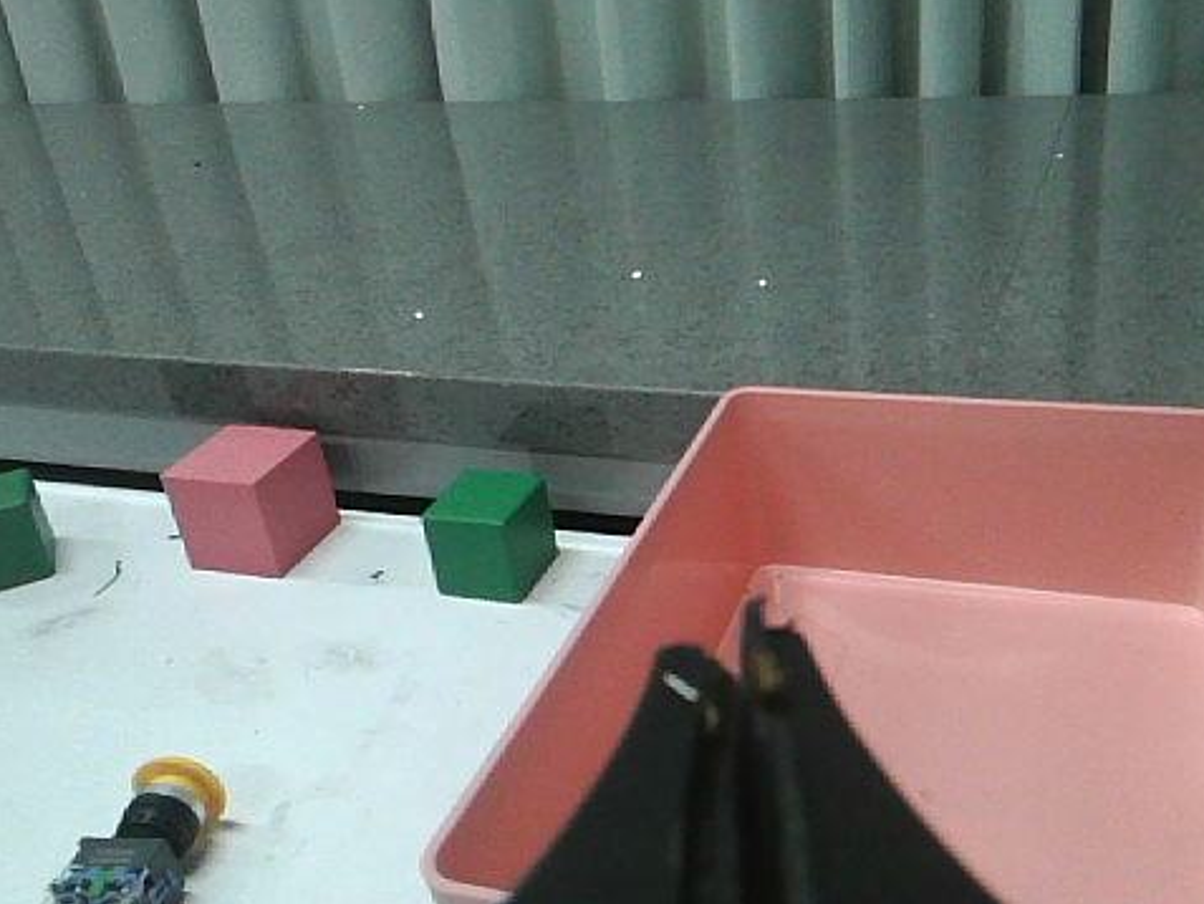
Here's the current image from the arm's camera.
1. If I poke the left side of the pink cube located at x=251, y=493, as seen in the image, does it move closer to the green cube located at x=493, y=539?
yes
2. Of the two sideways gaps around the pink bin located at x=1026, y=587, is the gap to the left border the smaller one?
no
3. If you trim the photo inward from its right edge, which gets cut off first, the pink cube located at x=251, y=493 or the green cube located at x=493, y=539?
the green cube
